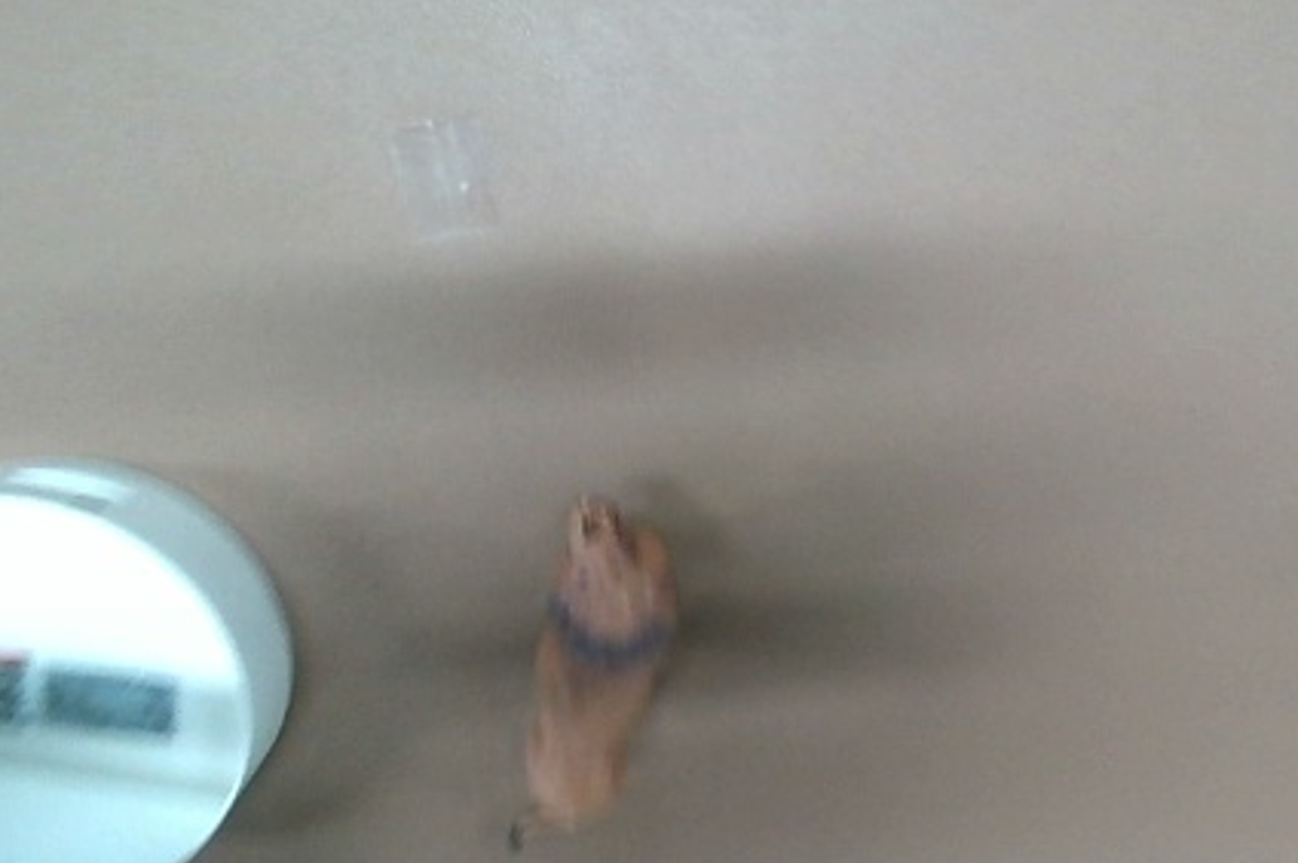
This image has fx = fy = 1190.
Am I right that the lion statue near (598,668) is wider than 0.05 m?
No
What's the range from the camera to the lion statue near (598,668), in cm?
About 28.4 cm
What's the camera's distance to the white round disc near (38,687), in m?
About 0.306 m
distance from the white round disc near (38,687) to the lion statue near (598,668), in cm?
About 15.2 cm
